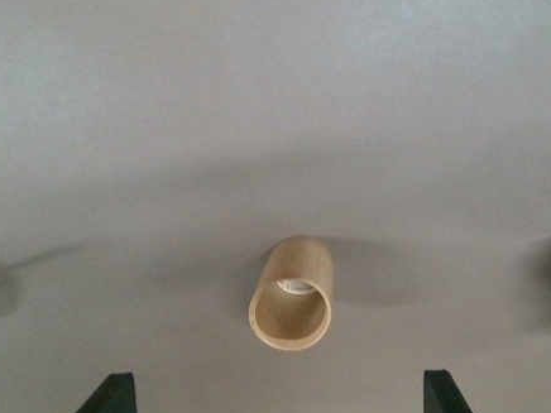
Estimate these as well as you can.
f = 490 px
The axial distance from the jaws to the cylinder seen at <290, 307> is 0.38m.
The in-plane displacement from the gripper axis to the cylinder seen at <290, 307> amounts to 0.01m left and 0.11m down.
